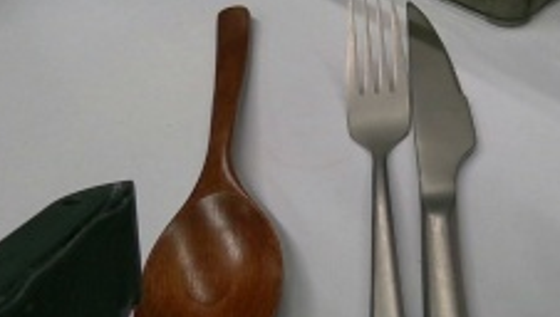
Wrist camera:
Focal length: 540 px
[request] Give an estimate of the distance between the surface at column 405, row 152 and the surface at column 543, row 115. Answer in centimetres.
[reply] 5.1 centimetres
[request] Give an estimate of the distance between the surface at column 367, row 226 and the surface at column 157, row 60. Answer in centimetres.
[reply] 13.7 centimetres
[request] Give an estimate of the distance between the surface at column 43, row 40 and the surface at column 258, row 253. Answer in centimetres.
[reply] 19.4 centimetres
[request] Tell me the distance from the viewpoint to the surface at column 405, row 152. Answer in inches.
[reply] 7.2 inches
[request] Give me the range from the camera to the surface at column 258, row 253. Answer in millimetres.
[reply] 156 millimetres
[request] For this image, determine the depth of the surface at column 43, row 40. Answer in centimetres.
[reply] 28.7 centimetres
